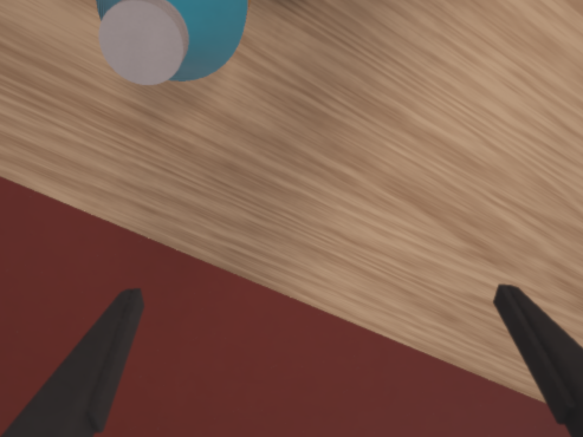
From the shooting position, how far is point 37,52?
369 mm

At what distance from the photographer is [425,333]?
56.1cm

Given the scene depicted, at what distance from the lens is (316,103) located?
0.397m

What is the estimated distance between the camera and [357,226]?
470mm

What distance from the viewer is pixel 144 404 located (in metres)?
1.858

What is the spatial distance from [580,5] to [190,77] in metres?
0.305

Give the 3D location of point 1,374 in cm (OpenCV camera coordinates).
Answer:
(-104.7, 56.6, 173.6)

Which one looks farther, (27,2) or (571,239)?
(571,239)

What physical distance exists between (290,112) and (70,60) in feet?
0.576

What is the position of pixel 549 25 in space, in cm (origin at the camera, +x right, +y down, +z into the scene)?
(19.6, -14.7, 36.6)

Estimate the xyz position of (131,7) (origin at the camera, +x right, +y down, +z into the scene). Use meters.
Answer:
(-0.055, -0.073, 0.167)

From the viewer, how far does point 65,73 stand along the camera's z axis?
0.378 metres

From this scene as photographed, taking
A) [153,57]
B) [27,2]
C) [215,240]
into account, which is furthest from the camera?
[215,240]

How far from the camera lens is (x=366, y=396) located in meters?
1.861

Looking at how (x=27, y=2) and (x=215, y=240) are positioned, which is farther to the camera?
(x=215, y=240)

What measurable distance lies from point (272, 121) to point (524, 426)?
6.944ft

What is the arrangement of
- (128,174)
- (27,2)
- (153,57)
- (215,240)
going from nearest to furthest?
(153,57) → (27,2) → (128,174) → (215,240)

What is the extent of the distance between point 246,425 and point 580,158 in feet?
5.986

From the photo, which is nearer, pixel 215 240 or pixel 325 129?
pixel 325 129

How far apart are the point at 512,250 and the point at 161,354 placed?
145.5 centimetres

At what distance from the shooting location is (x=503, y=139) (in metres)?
0.420

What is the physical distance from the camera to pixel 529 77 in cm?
38.8
